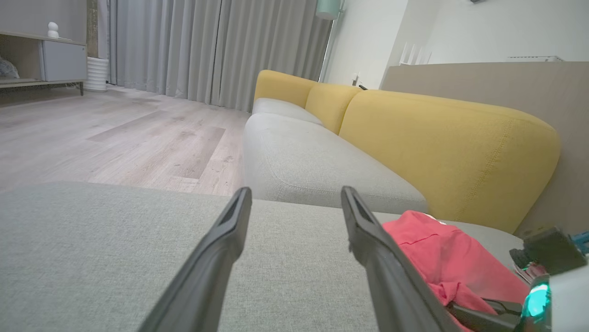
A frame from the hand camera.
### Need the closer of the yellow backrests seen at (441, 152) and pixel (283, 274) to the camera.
It looks like pixel (283, 274) is nearer.

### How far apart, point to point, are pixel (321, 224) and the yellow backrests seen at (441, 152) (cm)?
I'd say 65.4 cm.

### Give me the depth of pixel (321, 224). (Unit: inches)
Estimated at 14.3 in.

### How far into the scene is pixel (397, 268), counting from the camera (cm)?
It's about 6.8 cm away.

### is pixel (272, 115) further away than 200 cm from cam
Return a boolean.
False

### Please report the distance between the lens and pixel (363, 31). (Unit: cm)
It's roughly 221.7 cm from the lens.

